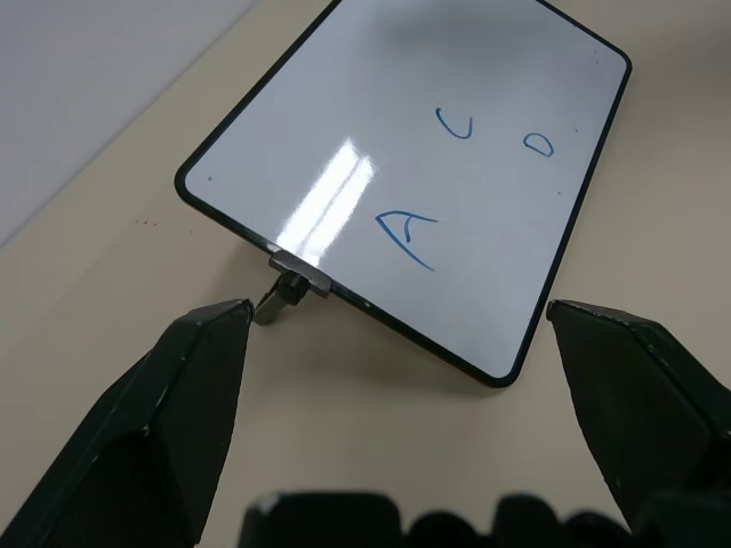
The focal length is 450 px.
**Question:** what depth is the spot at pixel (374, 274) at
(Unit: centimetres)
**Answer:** 20.6

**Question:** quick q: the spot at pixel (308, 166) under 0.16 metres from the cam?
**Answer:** No.

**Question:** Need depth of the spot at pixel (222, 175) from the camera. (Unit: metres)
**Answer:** 0.197

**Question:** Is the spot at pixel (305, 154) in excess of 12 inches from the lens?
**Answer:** No.

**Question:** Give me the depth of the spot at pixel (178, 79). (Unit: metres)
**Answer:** 0.310

